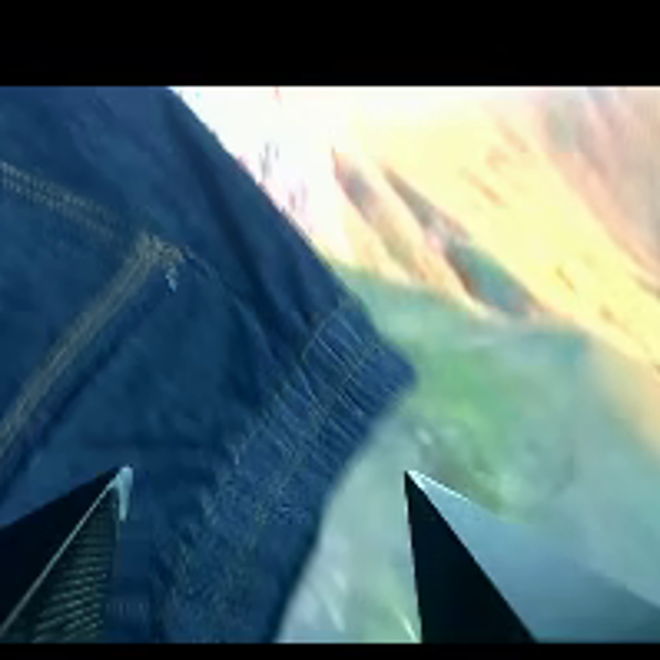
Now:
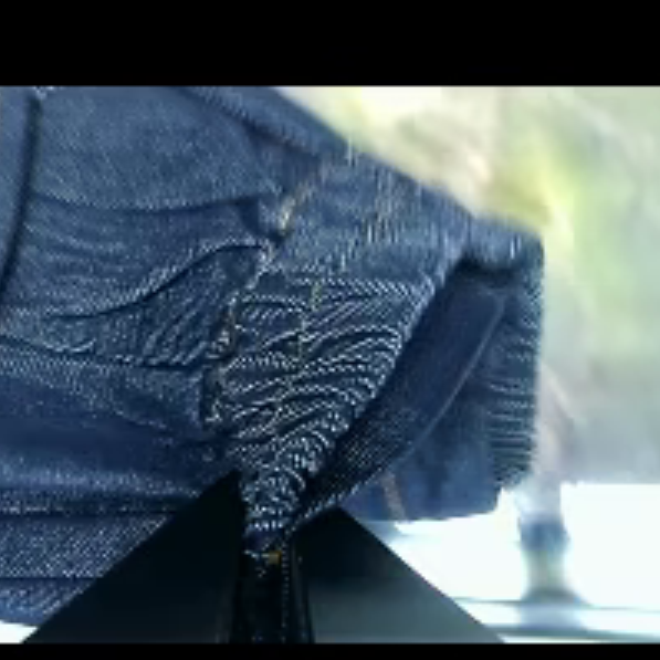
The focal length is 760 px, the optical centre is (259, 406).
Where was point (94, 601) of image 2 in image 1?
on the gripper
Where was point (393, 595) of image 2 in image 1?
on the gripper
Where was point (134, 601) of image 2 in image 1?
on the gripper
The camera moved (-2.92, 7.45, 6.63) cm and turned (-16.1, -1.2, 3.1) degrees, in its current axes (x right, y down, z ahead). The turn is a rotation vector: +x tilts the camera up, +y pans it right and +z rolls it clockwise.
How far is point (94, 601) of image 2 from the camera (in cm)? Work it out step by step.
Same point in image 1: it moves with the camera, so can't triangulate
Depth ~ 15.5 cm
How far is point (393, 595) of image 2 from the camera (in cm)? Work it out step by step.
Same point in image 1: it moves with the camera, so can't triangulate
Depth ~ 16.1 cm
